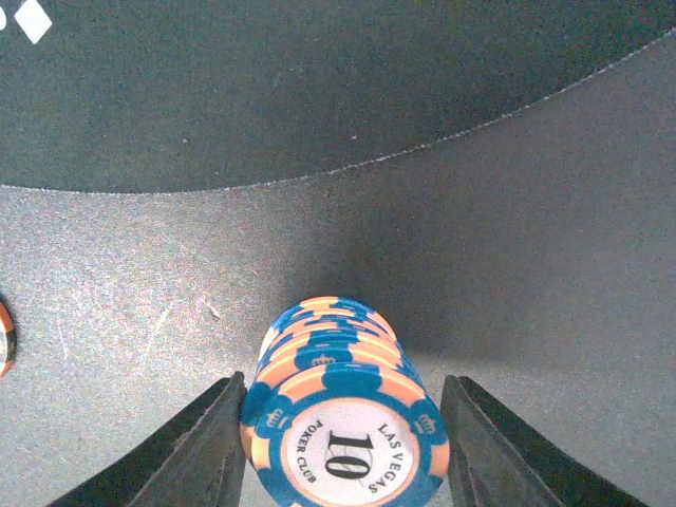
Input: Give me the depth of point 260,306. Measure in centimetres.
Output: approx. 11.5 cm
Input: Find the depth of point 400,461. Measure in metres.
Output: approx. 0.080 m
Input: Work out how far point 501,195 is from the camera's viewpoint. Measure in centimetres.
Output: approx. 10.4 cm
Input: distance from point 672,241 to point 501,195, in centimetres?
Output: approx. 4.7 cm
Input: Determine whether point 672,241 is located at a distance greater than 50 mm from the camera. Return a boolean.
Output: true
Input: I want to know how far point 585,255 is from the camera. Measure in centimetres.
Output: approx. 10.8 cm
